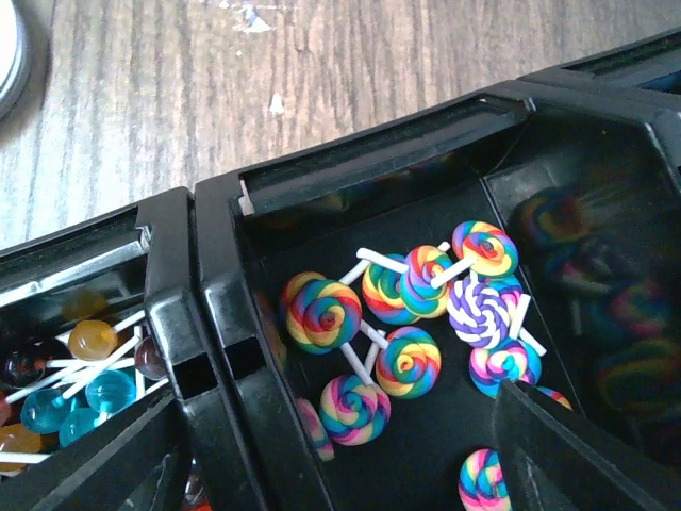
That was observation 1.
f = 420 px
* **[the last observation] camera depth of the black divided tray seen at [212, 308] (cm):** 8.2
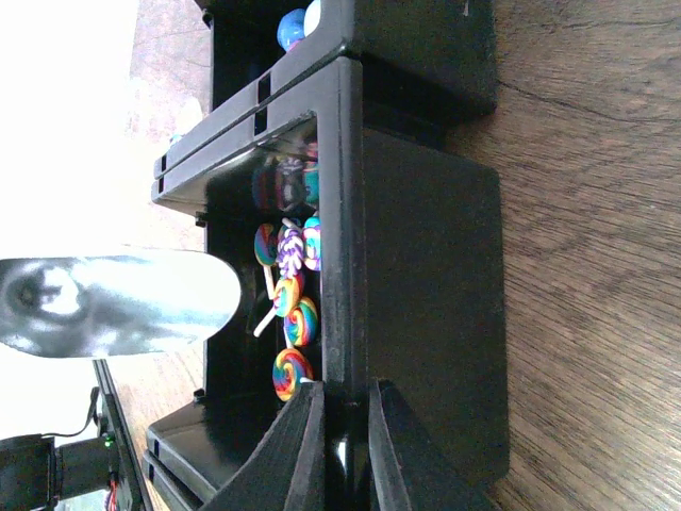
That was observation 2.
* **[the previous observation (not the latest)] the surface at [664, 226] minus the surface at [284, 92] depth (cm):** -7.1
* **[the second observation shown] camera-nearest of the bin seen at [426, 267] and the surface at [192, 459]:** bin seen at [426, 267]
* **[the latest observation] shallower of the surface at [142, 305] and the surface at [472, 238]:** surface at [472, 238]
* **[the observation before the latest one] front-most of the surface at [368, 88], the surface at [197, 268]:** surface at [197, 268]
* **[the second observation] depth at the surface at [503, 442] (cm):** 13.1
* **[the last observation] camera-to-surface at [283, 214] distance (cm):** 21.2
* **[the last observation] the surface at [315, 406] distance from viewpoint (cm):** 7.8
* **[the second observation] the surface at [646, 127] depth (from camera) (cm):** 11.0
